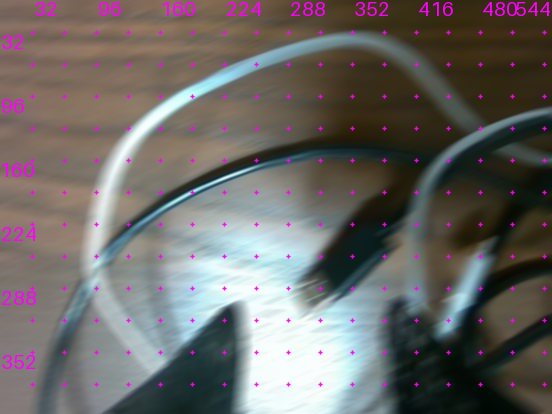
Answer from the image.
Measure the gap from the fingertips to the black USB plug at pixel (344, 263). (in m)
0.040 meters.

